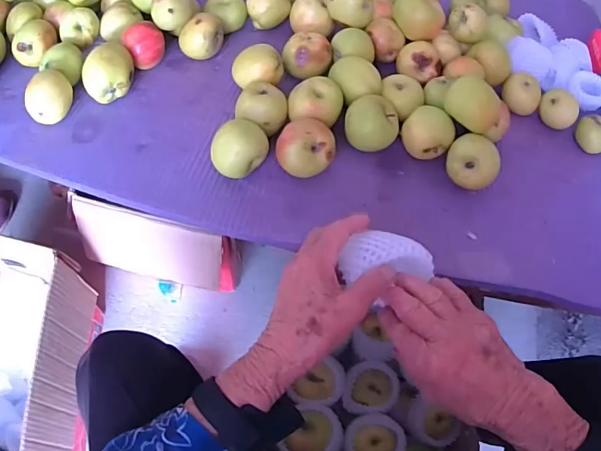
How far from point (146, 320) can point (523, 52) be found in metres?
0.801

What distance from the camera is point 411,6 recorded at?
572 millimetres

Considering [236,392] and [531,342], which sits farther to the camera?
[531,342]

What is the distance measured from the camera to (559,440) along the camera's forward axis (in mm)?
276

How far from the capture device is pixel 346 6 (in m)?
0.574

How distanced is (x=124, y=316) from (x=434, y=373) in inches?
26.89

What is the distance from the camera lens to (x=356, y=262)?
0.380 meters

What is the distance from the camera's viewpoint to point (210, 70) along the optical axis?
0.594 m

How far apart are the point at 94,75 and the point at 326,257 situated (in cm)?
37.4

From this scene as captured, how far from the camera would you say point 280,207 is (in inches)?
19.67

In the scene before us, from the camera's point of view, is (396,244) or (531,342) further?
(531,342)

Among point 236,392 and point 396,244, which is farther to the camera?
point 396,244

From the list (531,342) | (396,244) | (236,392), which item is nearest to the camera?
(236,392)

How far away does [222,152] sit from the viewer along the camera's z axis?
0.481 m

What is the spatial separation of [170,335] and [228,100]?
1.573 ft

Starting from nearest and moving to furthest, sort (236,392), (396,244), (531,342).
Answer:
(236,392)
(396,244)
(531,342)

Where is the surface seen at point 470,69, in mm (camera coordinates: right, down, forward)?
(230, -213, 583)

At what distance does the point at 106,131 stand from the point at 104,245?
252 millimetres

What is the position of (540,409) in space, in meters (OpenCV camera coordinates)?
(0.167, 0.141, 0.290)

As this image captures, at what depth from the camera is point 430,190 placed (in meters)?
0.531

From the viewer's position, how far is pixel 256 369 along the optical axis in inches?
12.68

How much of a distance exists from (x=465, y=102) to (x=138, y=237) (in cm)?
49.6

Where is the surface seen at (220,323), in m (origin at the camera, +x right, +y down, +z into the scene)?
(-0.158, 0.190, 0.888)
